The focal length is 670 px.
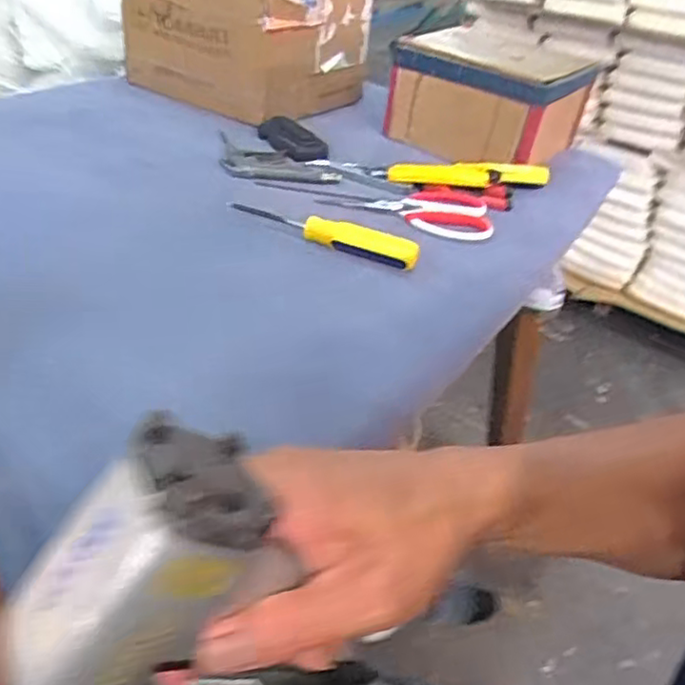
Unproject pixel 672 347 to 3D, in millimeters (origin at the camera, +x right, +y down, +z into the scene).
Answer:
(910, 11, 1889)

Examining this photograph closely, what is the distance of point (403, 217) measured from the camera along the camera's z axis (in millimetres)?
712

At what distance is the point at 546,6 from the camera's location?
5.103 ft

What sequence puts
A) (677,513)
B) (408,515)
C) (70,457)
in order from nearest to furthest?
(408,515) < (677,513) < (70,457)

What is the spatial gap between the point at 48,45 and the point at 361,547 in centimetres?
167.8

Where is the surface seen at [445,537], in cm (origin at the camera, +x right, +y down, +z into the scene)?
(3.8, 7.3, 25.7)

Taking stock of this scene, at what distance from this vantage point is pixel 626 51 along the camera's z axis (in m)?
1.56

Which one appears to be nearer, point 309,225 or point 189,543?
point 189,543

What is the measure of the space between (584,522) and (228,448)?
0.17 meters

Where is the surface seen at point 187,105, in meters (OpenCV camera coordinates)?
(-0.224, -0.342, 0.935)

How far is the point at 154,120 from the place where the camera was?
0.84 metres

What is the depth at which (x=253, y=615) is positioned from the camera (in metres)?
0.23

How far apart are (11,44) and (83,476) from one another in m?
1.55

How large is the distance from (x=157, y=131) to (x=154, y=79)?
0.719ft

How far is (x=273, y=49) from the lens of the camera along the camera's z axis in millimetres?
818

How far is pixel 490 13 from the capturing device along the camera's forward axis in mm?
1536

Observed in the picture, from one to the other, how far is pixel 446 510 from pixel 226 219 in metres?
0.46

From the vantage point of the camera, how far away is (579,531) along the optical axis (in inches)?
12.19

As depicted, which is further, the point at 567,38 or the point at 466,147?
the point at 567,38

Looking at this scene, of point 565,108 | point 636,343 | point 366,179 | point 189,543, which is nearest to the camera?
point 189,543

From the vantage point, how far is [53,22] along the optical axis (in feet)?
5.01

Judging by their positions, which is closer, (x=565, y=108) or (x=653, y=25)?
(x=565, y=108)

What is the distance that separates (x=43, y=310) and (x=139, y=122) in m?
0.42
